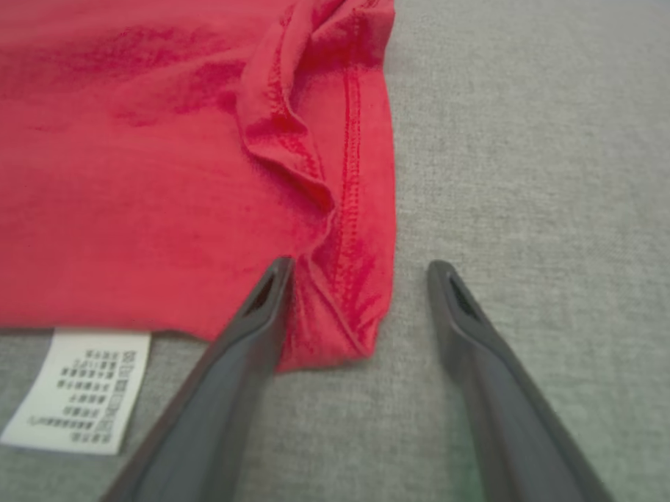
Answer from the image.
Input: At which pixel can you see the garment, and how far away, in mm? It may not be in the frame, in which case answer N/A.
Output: (79,172), 125 mm
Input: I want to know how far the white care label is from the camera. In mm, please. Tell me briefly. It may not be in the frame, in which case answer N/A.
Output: About 86 mm from the camera.
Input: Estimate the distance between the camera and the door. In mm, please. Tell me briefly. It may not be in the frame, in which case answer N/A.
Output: N/A
